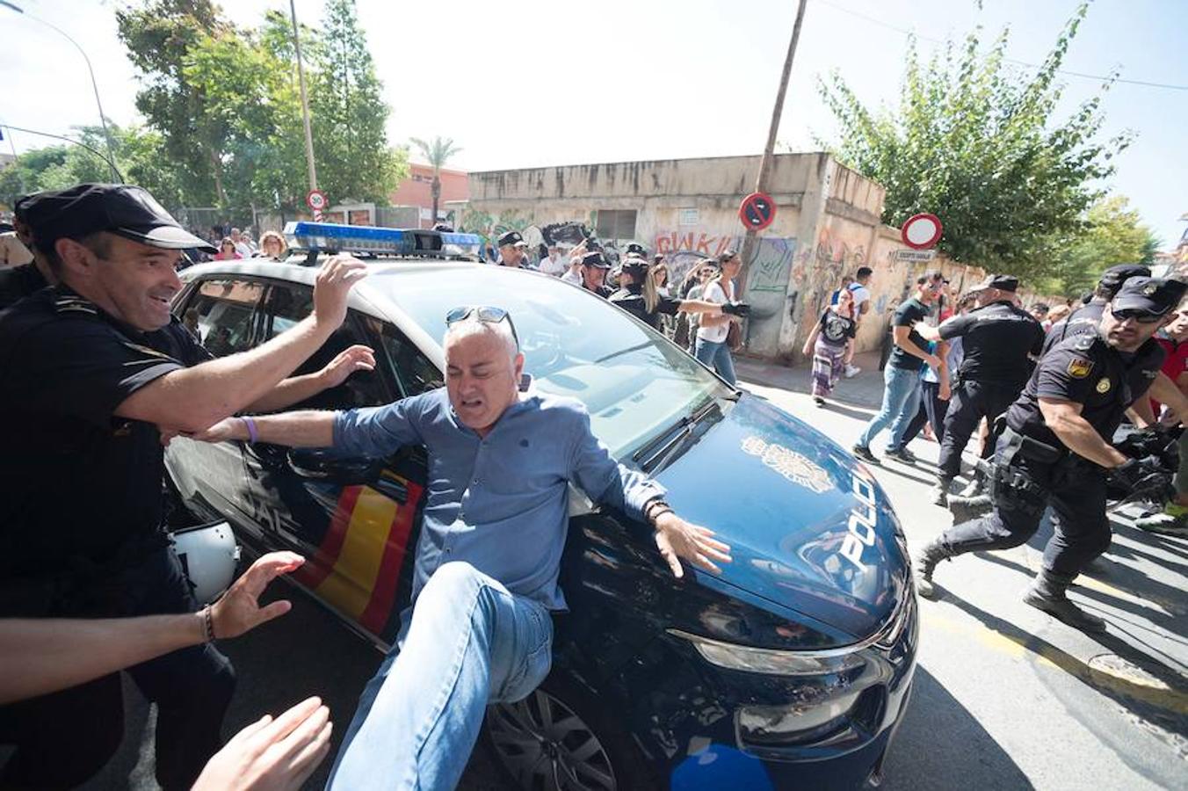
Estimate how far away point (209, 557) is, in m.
1.737
